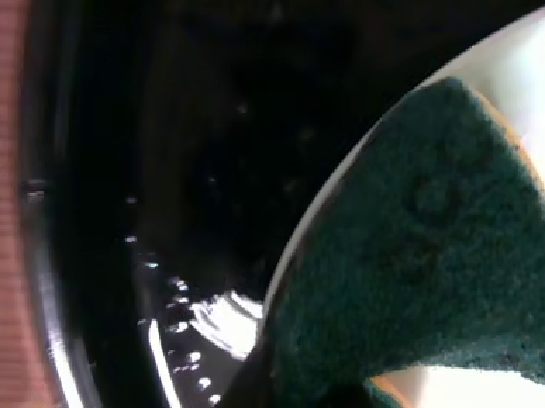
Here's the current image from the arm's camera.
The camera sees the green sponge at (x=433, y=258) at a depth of 90 millimeters.
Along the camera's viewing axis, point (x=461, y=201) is 90 millimeters out.
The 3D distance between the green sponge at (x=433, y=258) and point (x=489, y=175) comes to 21 millimeters.
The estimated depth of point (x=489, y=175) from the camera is 91 millimeters.
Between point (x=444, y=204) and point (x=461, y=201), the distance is 4 millimeters.
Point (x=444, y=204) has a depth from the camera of 90 millimeters.
